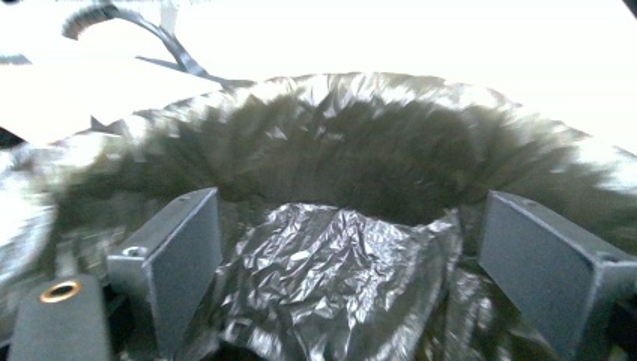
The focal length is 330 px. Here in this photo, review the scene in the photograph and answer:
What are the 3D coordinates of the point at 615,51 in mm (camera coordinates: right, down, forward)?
(318, -137, 348)

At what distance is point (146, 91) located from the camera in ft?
0.608

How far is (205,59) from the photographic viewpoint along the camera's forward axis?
335 millimetres

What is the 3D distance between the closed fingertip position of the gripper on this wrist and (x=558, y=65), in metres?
0.357

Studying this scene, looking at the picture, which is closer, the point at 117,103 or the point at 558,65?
the point at 117,103

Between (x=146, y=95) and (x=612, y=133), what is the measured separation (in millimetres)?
400

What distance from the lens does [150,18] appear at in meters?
0.356

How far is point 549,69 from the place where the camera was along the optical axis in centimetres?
33.8

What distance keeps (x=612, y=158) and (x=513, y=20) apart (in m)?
0.351

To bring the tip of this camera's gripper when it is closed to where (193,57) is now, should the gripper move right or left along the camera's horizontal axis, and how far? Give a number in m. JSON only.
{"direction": "left", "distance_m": 0.139}

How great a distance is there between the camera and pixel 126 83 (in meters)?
0.177

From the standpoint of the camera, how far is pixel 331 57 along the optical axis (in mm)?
339

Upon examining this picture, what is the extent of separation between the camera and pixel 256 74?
0.329 meters

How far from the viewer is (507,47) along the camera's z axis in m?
0.348

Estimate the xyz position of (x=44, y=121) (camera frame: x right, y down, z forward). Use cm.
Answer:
(-20.6, -4.4, 24.4)

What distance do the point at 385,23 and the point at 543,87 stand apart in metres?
0.176

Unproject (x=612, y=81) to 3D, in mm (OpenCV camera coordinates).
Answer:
(302, -101, 333)

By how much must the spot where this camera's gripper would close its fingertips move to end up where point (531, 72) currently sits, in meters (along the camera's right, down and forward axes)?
(0.212, -0.118, 0.223)

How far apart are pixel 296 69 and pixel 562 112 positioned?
267 millimetres

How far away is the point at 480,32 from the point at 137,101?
34.8cm

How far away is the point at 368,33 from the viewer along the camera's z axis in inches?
13.87

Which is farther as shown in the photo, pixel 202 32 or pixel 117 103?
pixel 202 32

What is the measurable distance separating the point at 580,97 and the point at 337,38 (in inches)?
9.99
